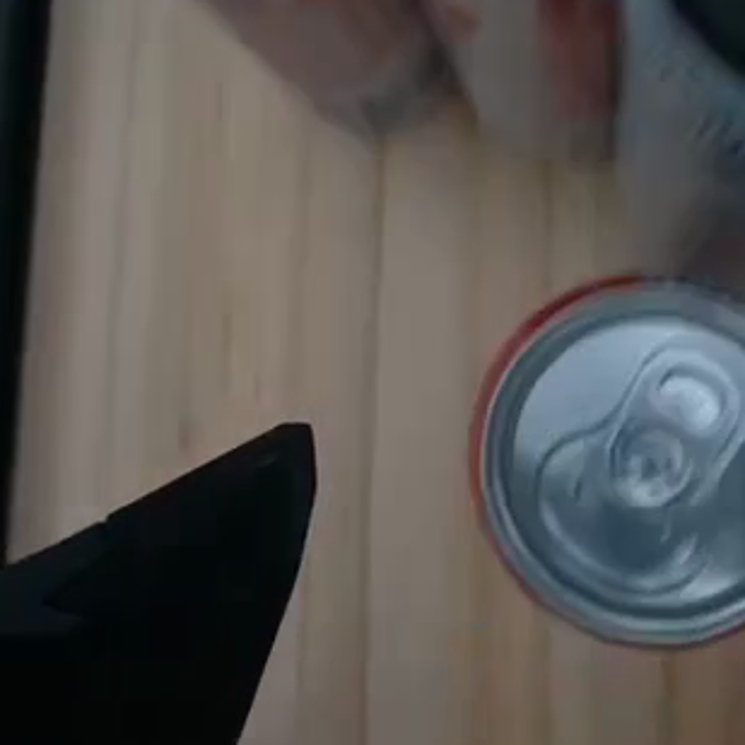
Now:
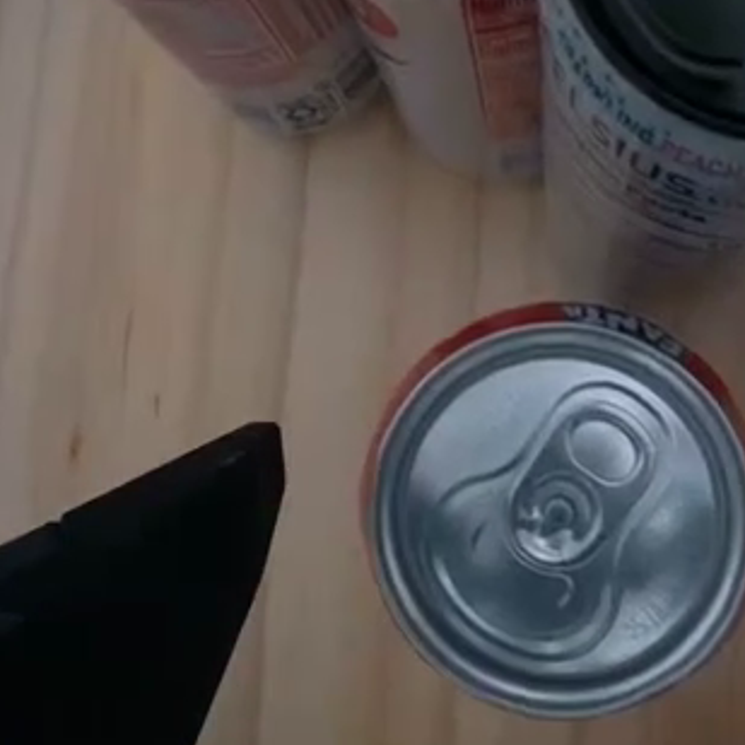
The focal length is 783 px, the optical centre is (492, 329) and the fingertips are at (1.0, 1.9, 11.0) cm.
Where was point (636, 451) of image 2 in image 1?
[720, 402]
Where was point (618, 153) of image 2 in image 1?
[702, 130]
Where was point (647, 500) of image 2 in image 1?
[733, 445]
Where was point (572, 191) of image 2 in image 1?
[650, 168]
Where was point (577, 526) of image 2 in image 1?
[670, 472]
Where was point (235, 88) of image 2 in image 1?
[316, 89]
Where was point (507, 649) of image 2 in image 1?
[608, 585]
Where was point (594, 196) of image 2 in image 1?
[677, 171]
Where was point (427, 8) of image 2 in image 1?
[504, 4]
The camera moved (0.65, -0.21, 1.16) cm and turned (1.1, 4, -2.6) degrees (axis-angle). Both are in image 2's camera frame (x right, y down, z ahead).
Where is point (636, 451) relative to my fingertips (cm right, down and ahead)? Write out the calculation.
Same point in image 1: (720, 402)
Lens distortion: small
Without the rotation = (720, 402) rotated by (-1.1, -4, 2.6) degrees = (658, 425)
Parallax in y = 425 - 451 = -26 px
Pixels from centre = 425 - 329 = 96 px
Depth = (focal length · move down - pixels from centre · move ahead) / parallax = (783 · (-0.21) - 96 · 1.16) / (-26) = (-164.43 - 111.36) / (-26) = -275.79 / (-26) = 10.6 cm
Right of the camera = (x - centre x) · depth / focal length = (636 - 492) · 10.6 / 783 = 1.9 cm
Down from the camera = (y - centre y) · depth / focal length = (451 - 329) · 10.6 / 783 = 1.7 cm
From the fingertips = (right, down, depth) - fingertips = (1.9, 1.7, 10.6) - (1.0, 1.9, 11.0) = (0.9, -0.2, -0.4) cm
Would closing now pinch that exact spot? yes
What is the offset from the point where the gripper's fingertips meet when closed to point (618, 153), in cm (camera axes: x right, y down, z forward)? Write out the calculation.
Same point in image 1: (702, 130)
Lens distortion: small
Without the rotation = (702, 130) rotated by (-1.1, -4, 2.6) degrees = (652, 157)
Parallax in x = 652 - 618 = 34 px
Pixels from centre = 652 - 492 = 160 px
Depth = (focal length · move right - pixels from centre · move ahead) / parallax = (783 · 0.65 - 160 · 1.16) / 34 = (508.95 - 185.6) / 34 = 323.35 / 34 = 9.5 cm
Right of the camera = (x - centre x) · depth / focal length = (618 - 492) · 9.5 / 783 = 1.5 cm
Down from the camera = (y - centre y) · depth / focal length = (153 - 329) · 9.5 / 783 = -2.1 cm
From the fingertips = (right, down, depth) - fingertips = (1.5, -2.1, 9.5) - (1.0, 1.9, 11.0) = (0.5, -4.0, -1.5) cm
Would closing now pinch that exact spot? no
